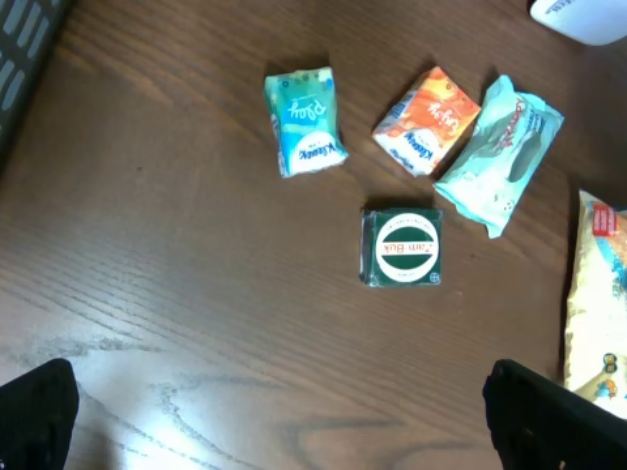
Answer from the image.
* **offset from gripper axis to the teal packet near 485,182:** right 6.6 inches / down 1.5 inches
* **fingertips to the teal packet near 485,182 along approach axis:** 10.0 inches
